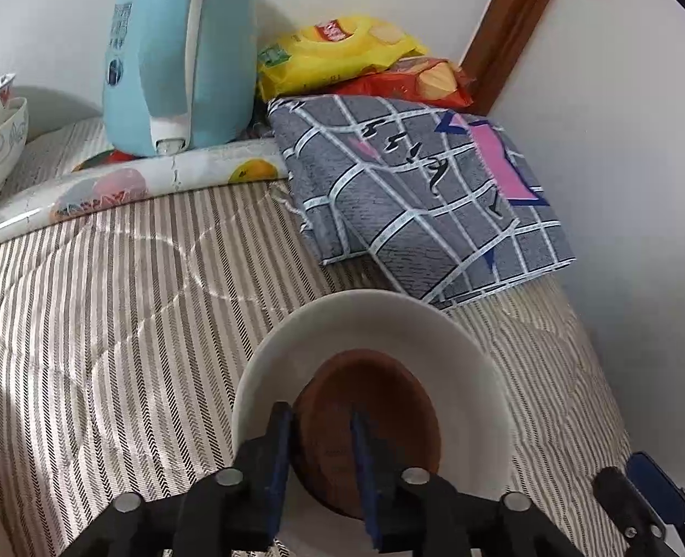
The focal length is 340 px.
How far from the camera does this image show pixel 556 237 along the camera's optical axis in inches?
11.53

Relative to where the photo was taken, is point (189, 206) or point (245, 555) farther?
point (189, 206)

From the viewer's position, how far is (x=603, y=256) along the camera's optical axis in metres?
0.360

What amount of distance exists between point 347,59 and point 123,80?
0.683ft

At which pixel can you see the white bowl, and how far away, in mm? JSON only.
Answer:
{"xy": [480, 385], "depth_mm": 148}

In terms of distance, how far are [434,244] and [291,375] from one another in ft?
0.355

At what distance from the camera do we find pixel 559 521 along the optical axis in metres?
0.163

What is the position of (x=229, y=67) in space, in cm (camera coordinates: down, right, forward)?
(-17.6, -8.6, 22.5)

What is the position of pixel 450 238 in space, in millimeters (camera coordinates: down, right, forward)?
(-27, 68, 207)

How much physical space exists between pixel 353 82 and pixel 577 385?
36.7 centimetres

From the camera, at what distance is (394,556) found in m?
0.096

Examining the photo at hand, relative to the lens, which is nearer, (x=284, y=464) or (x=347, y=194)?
(x=284, y=464)

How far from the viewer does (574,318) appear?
29.8 cm

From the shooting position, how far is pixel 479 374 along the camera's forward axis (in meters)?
0.150

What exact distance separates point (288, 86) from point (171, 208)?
0.546ft

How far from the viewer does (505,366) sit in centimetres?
22.9

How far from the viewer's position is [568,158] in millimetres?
380

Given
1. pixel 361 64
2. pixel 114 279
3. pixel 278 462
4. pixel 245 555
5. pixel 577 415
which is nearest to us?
pixel 278 462
